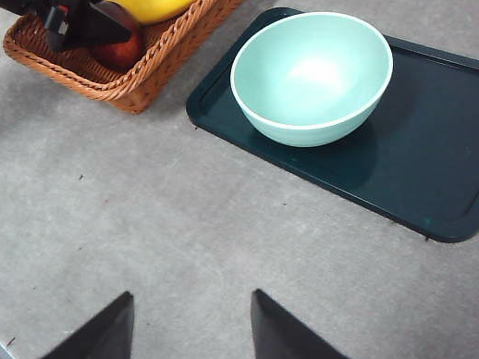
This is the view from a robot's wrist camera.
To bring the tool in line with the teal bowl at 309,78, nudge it right.
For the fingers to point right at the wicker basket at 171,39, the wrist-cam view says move up.
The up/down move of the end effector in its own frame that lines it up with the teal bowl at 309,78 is 4.2 cm up.
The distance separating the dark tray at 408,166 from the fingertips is 26.9 cm.
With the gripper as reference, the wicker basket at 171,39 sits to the left.
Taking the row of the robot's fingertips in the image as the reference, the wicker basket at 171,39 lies above it.
